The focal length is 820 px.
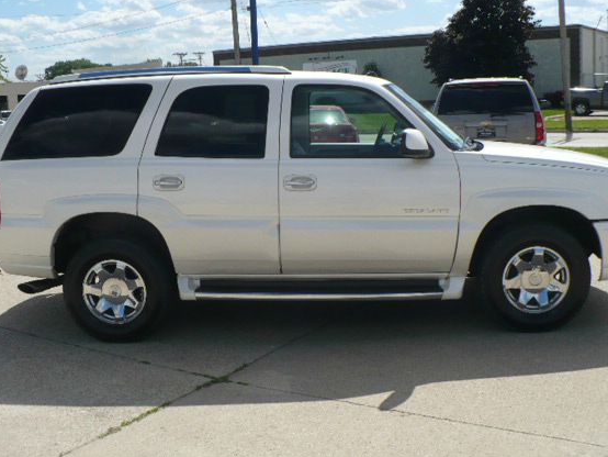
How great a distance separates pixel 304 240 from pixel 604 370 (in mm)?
2166

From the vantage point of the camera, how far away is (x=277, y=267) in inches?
233

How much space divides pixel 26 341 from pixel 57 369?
0.82 meters

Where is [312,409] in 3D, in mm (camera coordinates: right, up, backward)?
(47, -1030, -4676)

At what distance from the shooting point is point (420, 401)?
15.6 feet

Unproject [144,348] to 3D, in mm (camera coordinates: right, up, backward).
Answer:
(-1162, -875, -5968)

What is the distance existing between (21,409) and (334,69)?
5367 centimetres

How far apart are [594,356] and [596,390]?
67cm

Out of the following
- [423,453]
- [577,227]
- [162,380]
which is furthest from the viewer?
[577,227]

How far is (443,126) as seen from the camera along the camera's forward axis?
6319mm

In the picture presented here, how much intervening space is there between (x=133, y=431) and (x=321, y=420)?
102 cm

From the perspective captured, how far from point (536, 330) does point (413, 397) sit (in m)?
1.58

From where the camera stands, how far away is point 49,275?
6.18 metres

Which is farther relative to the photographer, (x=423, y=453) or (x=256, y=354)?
(x=256, y=354)

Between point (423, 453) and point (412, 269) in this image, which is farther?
point (412, 269)

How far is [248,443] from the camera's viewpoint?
4.25m

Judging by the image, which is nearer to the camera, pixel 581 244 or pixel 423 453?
pixel 423 453

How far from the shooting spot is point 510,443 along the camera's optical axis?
13.6 ft

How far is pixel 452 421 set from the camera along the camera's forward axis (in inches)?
175

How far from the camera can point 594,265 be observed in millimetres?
8226

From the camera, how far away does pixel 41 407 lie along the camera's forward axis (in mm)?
4839

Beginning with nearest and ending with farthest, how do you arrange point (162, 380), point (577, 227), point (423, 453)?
point (423, 453)
point (162, 380)
point (577, 227)

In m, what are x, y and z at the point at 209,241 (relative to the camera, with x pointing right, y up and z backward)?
(-0.68, -0.09, -5.89)
